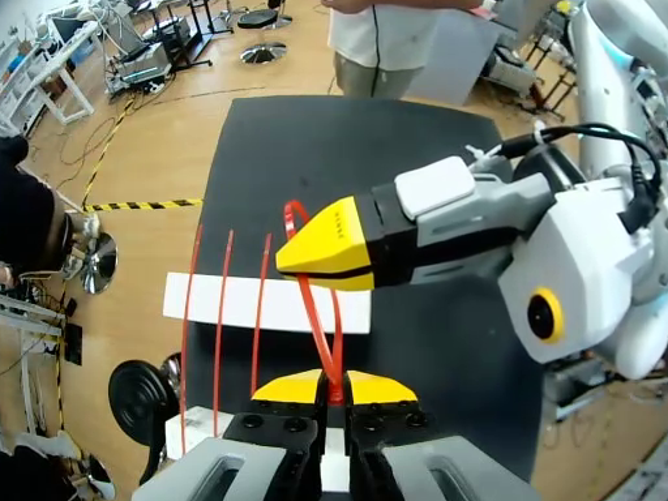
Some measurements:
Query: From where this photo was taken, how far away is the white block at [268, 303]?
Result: The depth is 331 mm.
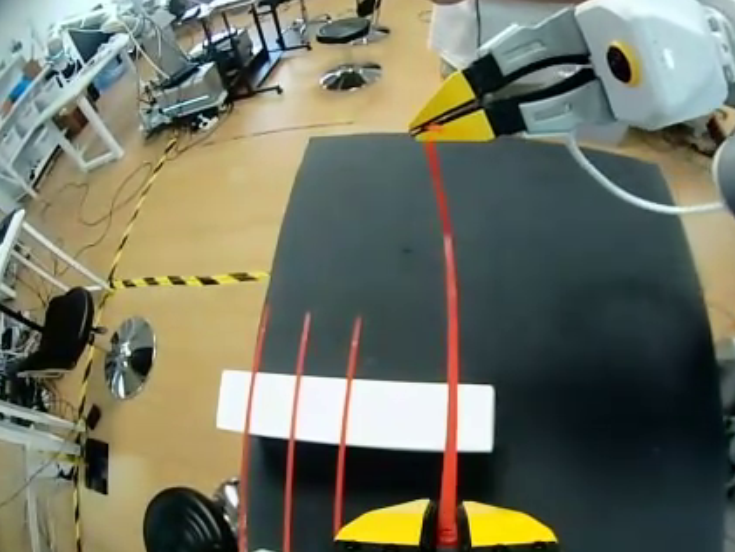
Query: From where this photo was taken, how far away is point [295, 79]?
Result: The depth is 2251 mm.
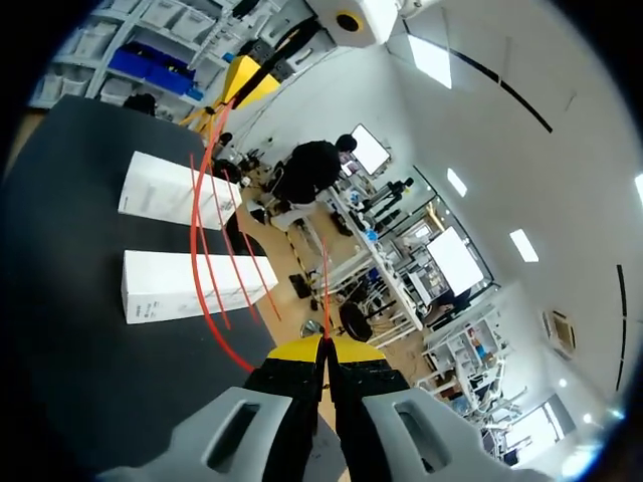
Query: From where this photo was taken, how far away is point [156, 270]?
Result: The depth is 206 mm.
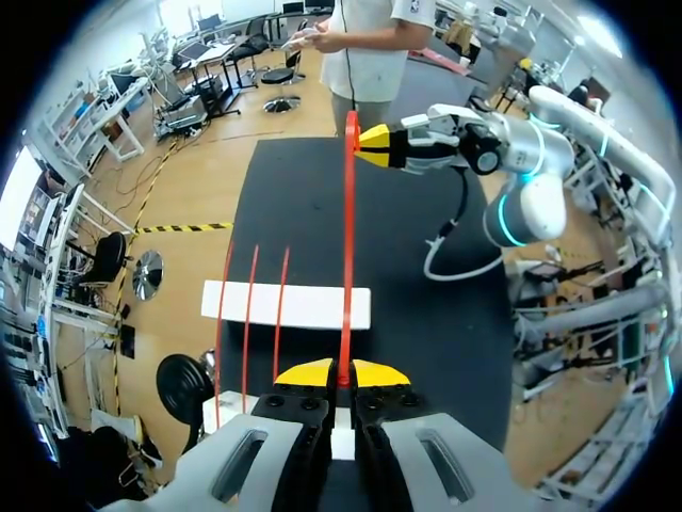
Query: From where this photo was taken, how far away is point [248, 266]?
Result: The depth is 455 mm.
